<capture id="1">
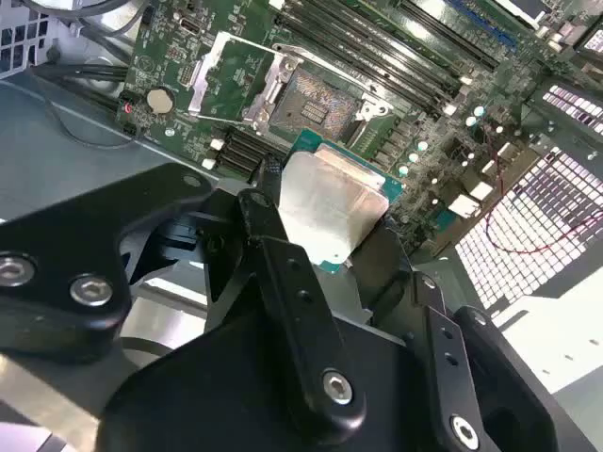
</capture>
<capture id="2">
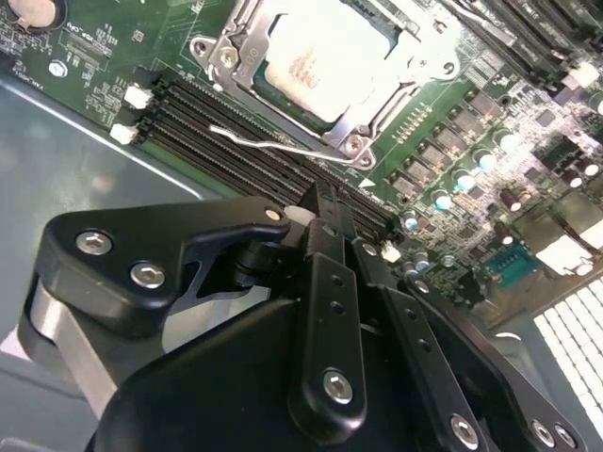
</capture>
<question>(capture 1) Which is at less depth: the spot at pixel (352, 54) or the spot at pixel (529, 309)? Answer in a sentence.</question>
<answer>Pretty sure it's the spot at pixel (529, 309).</answer>
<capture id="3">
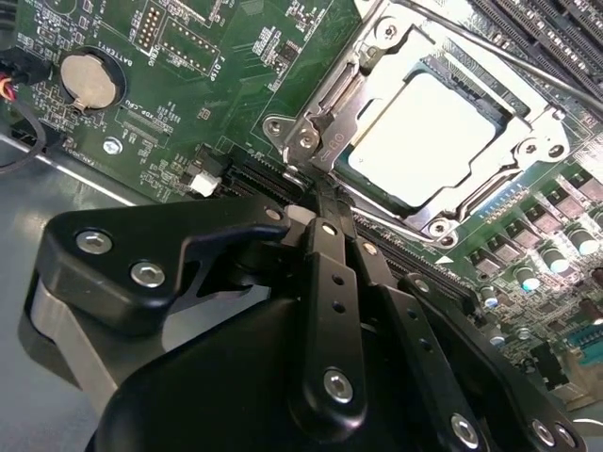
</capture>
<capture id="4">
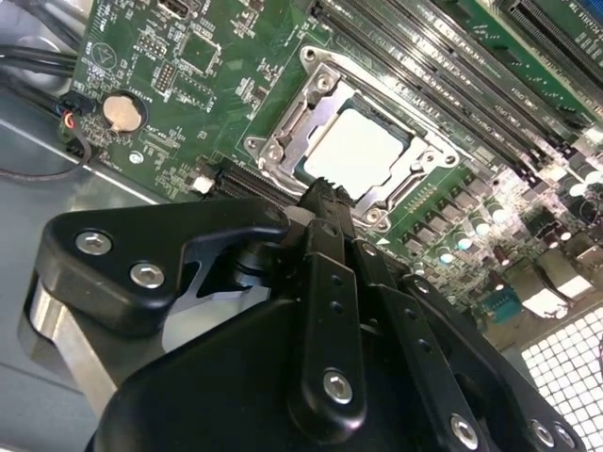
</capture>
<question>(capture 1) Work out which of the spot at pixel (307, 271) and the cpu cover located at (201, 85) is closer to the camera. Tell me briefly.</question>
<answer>The spot at pixel (307, 271), by the look of it.</answer>
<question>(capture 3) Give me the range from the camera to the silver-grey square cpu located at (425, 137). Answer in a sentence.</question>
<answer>It's roughly 5.4 inches from the lens.</answer>
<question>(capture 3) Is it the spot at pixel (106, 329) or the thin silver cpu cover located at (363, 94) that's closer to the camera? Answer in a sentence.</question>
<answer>The spot at pixel (106, 329) is closer.</answer>
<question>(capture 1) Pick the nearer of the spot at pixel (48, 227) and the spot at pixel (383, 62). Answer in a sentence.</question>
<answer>The spot at pixel (48, 227) is nearer.</answer>
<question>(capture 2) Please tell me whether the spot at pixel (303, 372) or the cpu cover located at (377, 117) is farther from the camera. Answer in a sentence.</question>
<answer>That would be the cpu cover located at (377, 117).</answer>
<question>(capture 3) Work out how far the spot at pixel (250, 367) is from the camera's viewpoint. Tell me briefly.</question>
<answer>Around 2.6 inches.</answer>
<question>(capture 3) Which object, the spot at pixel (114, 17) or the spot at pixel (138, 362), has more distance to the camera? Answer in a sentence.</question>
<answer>The spot at pixel (114, 17), it's more distant.</answer>
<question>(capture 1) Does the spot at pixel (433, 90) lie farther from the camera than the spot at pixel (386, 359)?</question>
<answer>Yep</answer>
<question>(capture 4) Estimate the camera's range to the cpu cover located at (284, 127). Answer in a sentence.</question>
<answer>It's about 7.6 inches away.</answer>
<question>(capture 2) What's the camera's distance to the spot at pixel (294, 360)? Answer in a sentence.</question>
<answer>I'd say 2.7 inches.</answer>
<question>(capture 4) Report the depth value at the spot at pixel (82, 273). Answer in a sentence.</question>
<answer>I'd say 2.6 inches.</answer>
